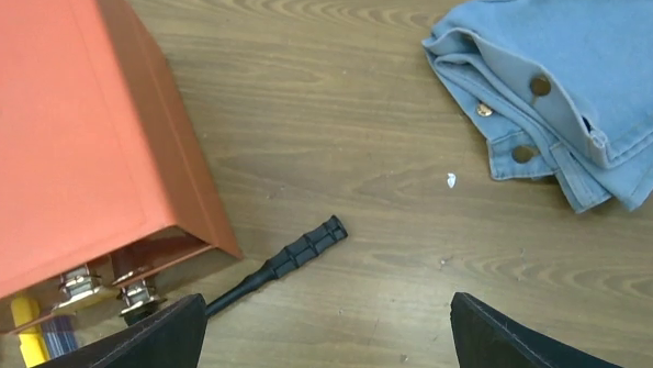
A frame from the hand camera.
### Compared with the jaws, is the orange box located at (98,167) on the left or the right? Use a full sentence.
In the photo, the orange box located at (98,167) is found to the left of the gripper.

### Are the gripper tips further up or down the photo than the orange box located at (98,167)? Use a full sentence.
The gripper tips are further down in the photo.

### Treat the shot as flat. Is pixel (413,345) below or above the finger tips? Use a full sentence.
Pixel (413,345) appears below the finger tips in the shot.

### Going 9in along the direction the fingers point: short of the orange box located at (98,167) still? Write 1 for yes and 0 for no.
0

